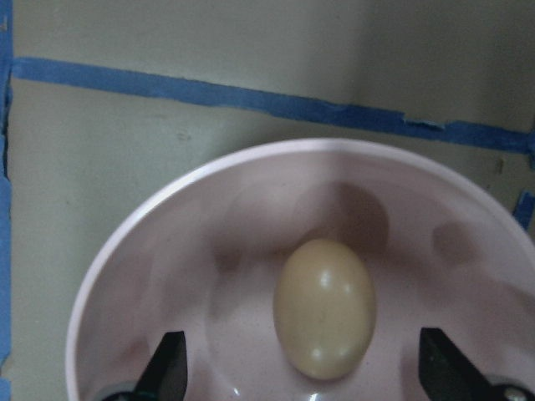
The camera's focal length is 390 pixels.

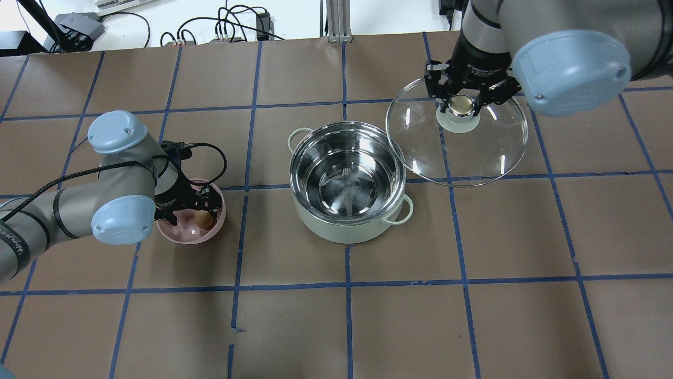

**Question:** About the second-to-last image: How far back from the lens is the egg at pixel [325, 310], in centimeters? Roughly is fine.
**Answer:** 15cm

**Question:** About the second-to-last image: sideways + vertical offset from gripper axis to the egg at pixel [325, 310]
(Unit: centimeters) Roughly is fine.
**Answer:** right 1cm and up 2cm

